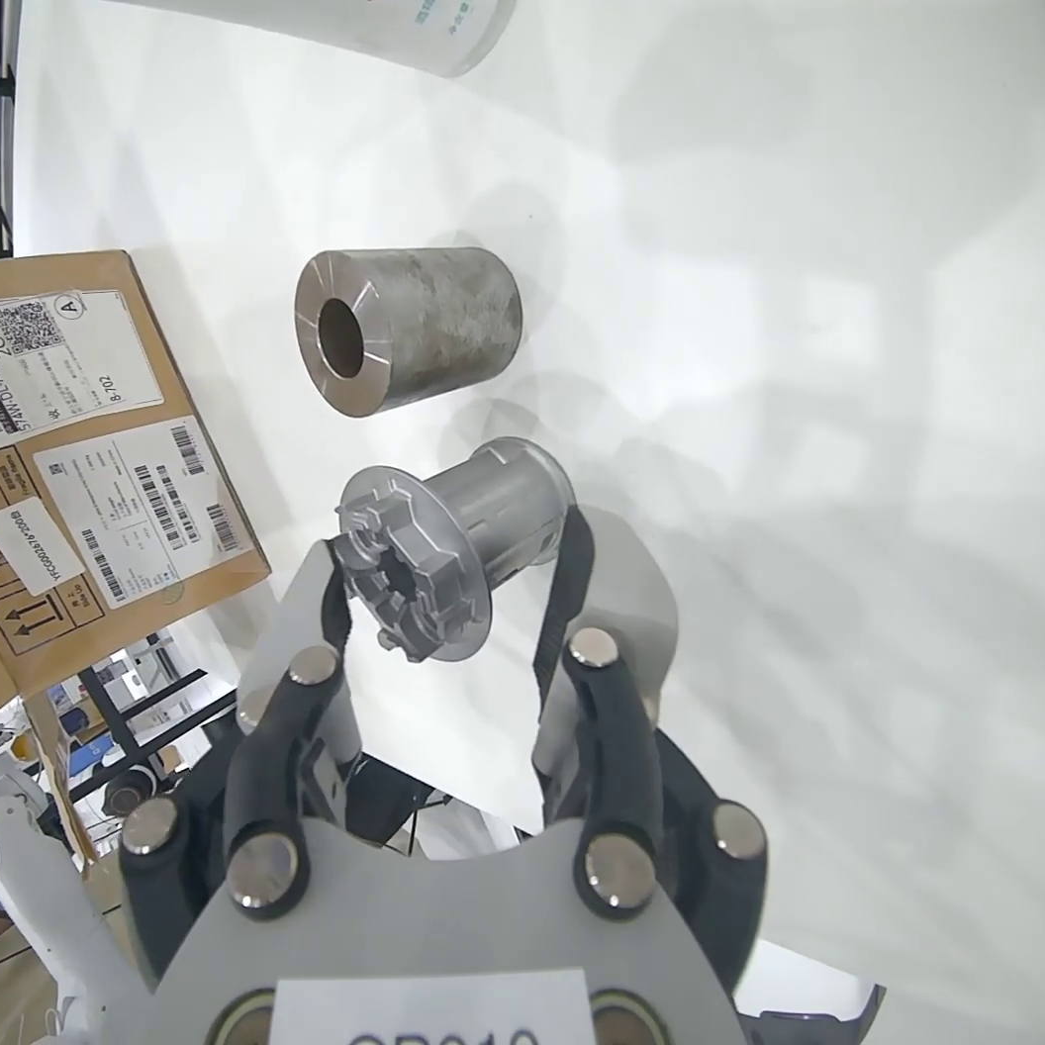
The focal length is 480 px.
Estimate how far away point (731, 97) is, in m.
0.082
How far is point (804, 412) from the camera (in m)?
0.098
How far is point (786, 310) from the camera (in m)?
0.092
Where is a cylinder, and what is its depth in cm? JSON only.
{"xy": [392, 328], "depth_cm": 10.3}
